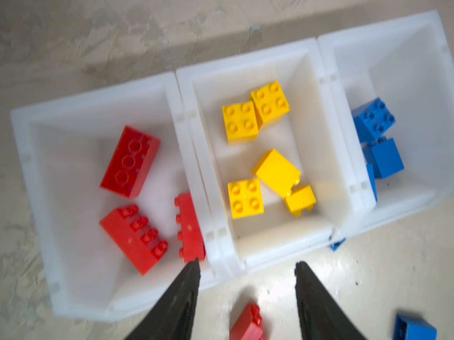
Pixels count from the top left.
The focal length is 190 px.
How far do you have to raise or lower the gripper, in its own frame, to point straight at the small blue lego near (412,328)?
16.9 centimeters down

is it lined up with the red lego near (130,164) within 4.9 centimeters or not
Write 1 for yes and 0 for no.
0

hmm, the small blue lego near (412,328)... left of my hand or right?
Right

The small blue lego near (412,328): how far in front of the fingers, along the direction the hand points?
About 5.4 centimeters

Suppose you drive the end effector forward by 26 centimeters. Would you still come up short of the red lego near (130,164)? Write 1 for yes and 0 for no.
0

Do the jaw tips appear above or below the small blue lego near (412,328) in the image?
Above

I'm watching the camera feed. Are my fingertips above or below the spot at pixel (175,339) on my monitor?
Above

